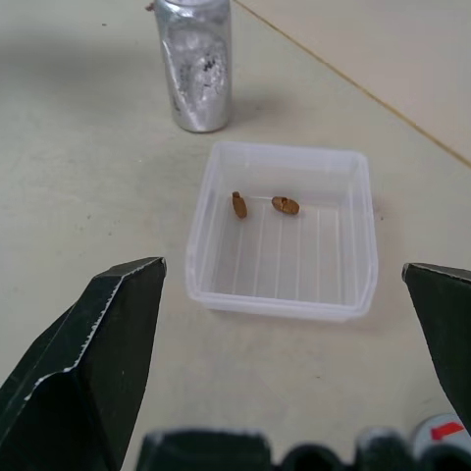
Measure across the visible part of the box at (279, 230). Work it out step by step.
True size: about 10.8 cm
Edge pixels: (191, 223), (375, 238)
Size in pixels = sqrt((375 - 191)^2 + (238 - 223)^2) = 185 px
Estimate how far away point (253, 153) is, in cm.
26.4
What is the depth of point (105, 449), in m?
0.066
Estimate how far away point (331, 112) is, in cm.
34.1
